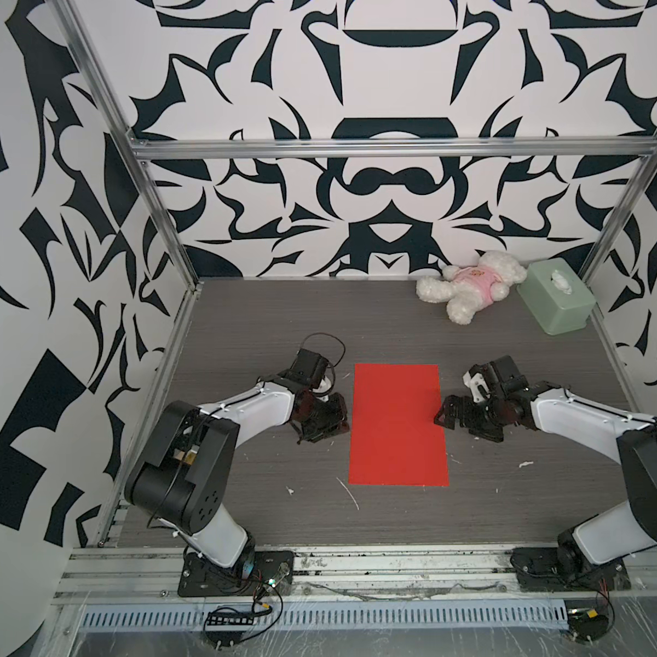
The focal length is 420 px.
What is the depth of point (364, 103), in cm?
87.9
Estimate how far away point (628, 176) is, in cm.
101.9
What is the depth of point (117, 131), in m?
0.892
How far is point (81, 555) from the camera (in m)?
0.779
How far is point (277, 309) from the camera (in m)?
1.211
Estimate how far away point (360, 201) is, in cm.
106.7
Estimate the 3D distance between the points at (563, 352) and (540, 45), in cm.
69.8
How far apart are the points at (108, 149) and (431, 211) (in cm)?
75.1
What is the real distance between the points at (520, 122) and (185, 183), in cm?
79.8
